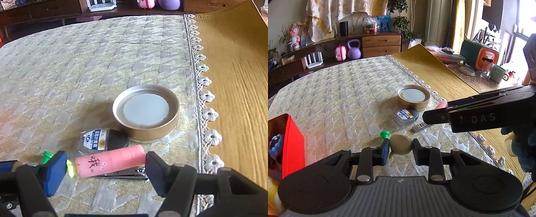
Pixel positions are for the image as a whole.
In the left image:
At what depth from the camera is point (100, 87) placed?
1.035 ft

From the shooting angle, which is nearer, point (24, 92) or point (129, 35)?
point (24, 92)

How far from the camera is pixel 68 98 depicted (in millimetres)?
305

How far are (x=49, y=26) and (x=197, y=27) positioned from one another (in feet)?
6.188

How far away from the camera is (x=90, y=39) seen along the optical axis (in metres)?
0.450

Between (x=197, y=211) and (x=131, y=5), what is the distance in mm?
1722

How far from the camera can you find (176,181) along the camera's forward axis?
83 millimetres

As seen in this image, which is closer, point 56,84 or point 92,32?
point 56,84

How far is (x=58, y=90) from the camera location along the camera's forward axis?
323mm

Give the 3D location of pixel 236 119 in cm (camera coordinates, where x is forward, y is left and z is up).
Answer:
(24.2, -12.6, -1.4)

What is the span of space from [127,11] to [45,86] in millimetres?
1421

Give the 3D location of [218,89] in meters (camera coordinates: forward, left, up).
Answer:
(0.284, -0.119, 0.026)

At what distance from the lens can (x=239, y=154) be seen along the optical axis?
0.676 ft

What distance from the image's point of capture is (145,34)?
43.9 centimetres

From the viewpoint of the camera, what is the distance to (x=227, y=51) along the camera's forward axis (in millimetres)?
357

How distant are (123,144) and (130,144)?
0.038 feet

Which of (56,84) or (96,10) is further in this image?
(96,10)
